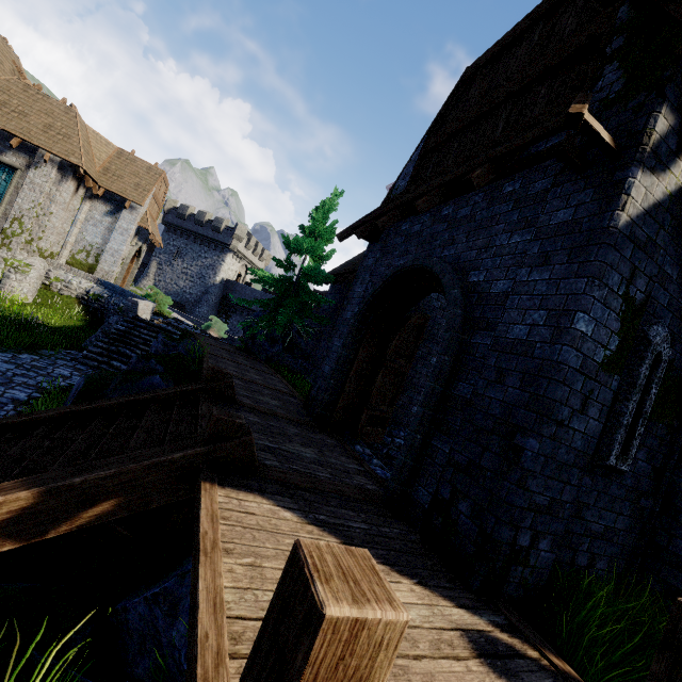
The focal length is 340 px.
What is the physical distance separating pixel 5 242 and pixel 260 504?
2293 cm

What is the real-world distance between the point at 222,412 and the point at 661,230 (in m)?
5.28

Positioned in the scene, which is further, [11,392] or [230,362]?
[230,362]

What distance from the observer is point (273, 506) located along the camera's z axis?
3451 mm

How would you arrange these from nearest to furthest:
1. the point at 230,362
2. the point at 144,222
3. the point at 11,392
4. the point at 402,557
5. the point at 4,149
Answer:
the point at 402,557, the point at 11,392, the point at 230,362, the point at 4,149, the point at 144,222

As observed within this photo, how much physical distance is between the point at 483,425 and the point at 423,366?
5.80 m

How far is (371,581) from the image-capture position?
1.20 m

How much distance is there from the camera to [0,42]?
2053cm

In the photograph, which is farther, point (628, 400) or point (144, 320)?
point (144, 320)

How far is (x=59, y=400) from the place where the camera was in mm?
8109

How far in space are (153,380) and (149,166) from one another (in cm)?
2294

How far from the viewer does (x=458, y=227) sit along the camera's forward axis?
19.5 feet

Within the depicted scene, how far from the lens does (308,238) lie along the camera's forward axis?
16078 mm

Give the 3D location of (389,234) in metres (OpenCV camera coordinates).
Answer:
(1.20, -2.63, 8.45)

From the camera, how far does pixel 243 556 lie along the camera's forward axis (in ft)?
8.39

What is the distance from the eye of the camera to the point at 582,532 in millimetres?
4156

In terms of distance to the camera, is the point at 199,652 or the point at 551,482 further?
the point at 551,482

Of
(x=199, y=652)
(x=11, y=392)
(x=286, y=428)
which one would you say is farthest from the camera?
(x=11, y=392)

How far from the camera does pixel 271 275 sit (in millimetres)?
16531

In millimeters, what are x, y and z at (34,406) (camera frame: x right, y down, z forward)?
(-6612, 1414, 7359)

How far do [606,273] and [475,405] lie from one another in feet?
6.37

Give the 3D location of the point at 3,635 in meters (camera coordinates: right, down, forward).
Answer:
(-2.55, 2.23, 2.58)

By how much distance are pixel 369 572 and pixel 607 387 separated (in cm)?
373
